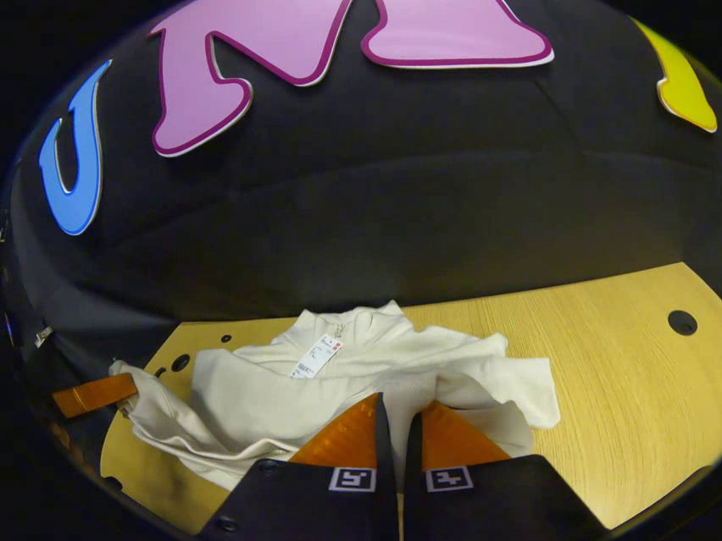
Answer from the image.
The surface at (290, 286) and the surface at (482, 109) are 33 cm apart.
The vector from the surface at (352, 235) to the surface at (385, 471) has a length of 25 cm.
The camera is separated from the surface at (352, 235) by 29 cm.
